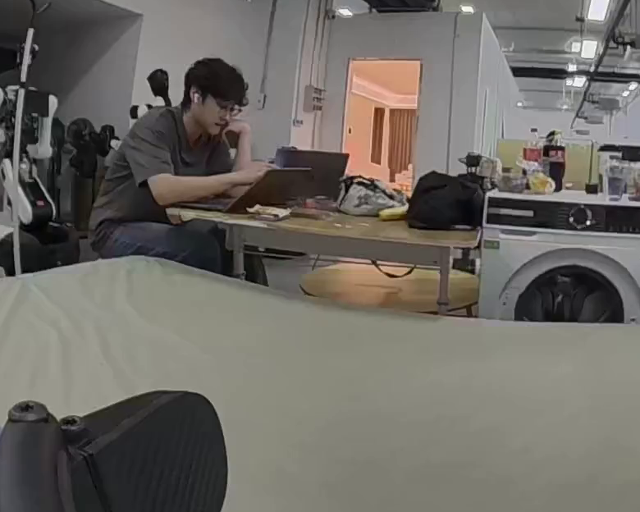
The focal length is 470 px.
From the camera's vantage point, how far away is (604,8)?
17.556ft

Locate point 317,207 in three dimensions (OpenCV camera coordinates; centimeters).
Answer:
(-0.9, -16.6, 162.6)

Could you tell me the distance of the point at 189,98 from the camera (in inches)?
63.83

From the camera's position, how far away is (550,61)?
22.655 ft

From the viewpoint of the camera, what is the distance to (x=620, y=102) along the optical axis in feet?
20.898

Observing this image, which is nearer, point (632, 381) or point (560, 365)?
point (632, 381)

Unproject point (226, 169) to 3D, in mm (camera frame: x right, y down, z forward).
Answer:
(-373, -321, 1820)

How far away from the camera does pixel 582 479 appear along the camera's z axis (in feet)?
1.514

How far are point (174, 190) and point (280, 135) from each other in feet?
16.875

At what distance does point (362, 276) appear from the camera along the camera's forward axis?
6.397ft

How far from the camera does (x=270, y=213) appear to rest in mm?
1429

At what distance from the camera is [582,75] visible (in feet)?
21.736

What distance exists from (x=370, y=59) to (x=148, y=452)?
6.893 metres

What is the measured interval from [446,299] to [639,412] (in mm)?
922

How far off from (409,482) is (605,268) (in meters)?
1.043

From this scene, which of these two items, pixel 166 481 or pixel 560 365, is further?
pixel 560 365

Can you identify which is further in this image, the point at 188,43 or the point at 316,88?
the point at 316,88

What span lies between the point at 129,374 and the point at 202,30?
5765 millimetres

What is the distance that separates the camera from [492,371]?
79.9 cm

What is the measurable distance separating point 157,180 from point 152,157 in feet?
0.372

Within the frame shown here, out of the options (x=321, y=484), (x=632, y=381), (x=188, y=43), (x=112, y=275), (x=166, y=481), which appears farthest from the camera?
(x=188, y=43)

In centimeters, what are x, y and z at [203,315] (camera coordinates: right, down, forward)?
(-26.6, 13.6, 106.0)

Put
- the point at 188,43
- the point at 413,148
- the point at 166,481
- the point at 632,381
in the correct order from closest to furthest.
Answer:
1. the point at 166,481
2. the point at 632,381
3. the point at 188,43
4. the point at 413,148
